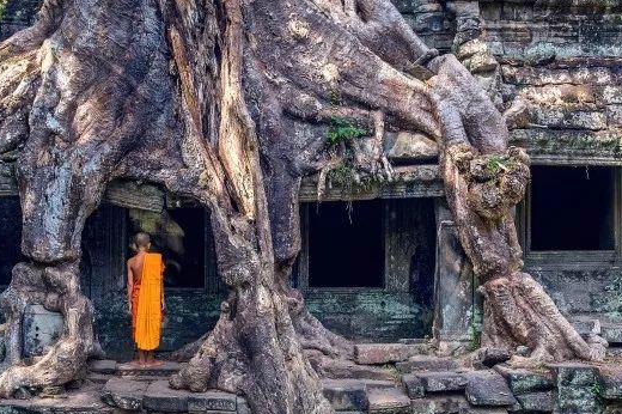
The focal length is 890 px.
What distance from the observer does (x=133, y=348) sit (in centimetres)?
921

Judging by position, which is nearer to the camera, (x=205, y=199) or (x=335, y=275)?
(x=205, y=199)

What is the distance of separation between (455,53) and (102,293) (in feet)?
14.8

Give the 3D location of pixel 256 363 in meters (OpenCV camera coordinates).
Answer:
(-0.42, 1.20, 6.85)

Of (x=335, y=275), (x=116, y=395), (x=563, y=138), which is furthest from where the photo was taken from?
(x=335, y=275)

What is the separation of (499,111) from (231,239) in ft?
8.96

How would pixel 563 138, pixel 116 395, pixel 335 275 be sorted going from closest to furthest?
1. pixel 116 395
2. pixel 563 138
3. pixel 335 275

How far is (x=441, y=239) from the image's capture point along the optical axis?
8.02m

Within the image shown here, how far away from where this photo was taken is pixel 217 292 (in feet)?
31.8

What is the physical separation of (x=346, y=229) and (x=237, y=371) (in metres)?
3.57

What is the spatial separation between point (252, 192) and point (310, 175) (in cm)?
85

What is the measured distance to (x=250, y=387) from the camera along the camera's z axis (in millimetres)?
6829

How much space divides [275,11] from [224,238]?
7.94 feet

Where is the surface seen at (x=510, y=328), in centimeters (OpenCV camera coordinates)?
(170, 104, 763)

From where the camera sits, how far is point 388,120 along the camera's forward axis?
8231 millimetres

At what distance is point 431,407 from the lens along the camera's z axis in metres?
6.98

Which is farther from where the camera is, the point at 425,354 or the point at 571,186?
the point at 571,186

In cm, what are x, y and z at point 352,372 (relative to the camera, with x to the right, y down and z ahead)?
(35, 141, 759)

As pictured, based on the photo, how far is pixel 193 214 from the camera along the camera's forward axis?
1006 centimetres

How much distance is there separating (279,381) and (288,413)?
0.26 metres

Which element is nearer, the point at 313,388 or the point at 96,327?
the point at 313,388

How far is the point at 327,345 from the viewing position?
7912 mm

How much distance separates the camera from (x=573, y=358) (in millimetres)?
7503
